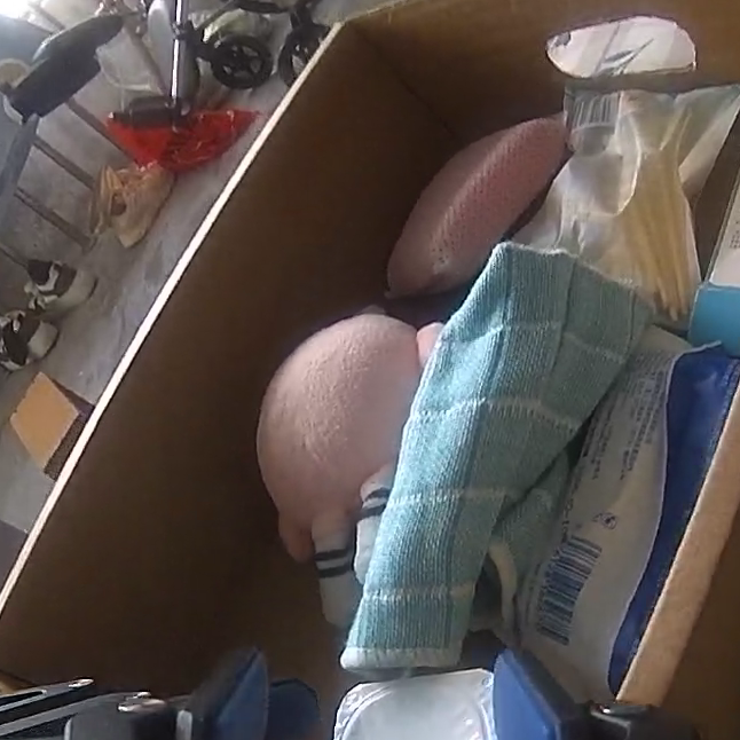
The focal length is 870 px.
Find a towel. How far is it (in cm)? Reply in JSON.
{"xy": [543, 335], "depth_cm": 28.0}
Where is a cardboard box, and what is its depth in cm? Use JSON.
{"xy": [155, 561], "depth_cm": 39.8}
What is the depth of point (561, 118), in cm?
38.3
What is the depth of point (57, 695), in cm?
22.4
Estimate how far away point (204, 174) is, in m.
2.051
